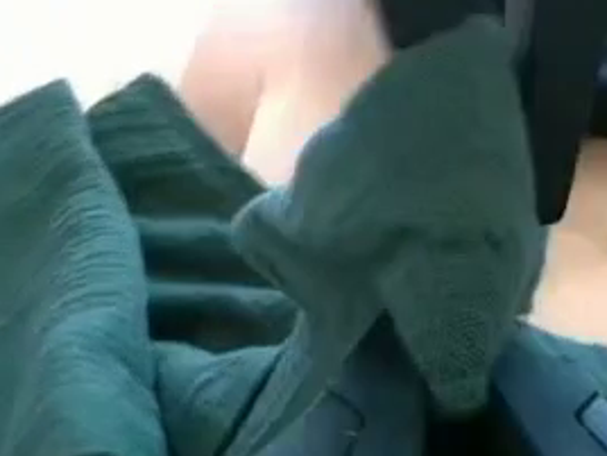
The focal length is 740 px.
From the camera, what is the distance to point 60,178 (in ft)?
1.039

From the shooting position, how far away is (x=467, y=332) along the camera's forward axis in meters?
0.083

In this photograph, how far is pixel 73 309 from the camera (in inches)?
10.46

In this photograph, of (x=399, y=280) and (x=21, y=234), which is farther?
(x=21, y=234)

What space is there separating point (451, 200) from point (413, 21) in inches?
1.04

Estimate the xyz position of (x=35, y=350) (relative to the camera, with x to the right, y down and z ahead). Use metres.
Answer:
(-0.093, 0.043, 0.263)

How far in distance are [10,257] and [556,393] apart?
274 millimetres

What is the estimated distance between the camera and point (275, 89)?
1.331 feet

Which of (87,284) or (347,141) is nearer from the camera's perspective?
(347,141)

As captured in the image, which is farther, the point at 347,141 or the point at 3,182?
the point at 3,182

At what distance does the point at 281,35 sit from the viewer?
434 mm

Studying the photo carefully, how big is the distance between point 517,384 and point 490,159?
2.7 cm

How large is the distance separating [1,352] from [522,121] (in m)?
0.246

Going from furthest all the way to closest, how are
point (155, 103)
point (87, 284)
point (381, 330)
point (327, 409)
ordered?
1. point (155, 103)
2. point (87, 284)
3. point (381, 330)
4. point (327, 409)

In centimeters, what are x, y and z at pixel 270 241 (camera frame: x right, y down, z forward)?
(-0.4, 0.2, 10.6)

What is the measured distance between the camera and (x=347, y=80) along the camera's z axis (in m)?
0.407

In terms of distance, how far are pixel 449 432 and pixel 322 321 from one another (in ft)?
0.092

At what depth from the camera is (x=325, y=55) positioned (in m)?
0.422

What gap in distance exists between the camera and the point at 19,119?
33.9cm

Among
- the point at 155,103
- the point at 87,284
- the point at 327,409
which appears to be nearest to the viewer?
the point at 327,409

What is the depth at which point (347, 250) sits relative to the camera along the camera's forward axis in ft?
0.310

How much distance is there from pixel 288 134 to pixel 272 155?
1.7 cm

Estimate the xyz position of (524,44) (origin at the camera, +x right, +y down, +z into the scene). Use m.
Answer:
(0.028, -0.023, 0.090)
